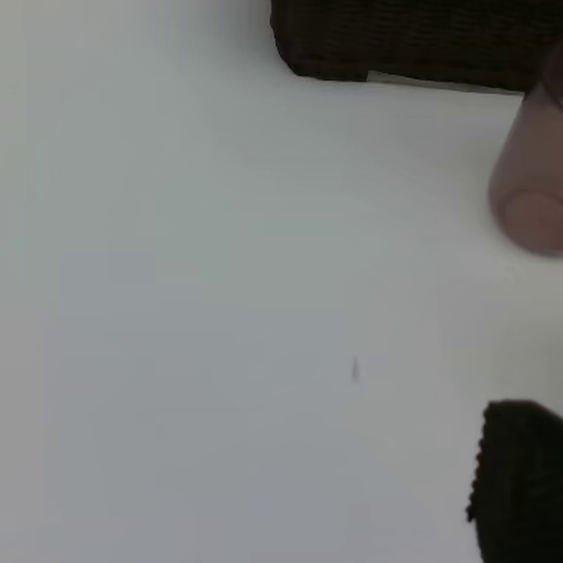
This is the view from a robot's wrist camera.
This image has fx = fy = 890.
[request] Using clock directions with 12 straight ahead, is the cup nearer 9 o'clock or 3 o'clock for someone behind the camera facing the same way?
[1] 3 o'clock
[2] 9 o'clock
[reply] 1
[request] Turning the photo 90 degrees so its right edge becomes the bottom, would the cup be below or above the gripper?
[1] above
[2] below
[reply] 2
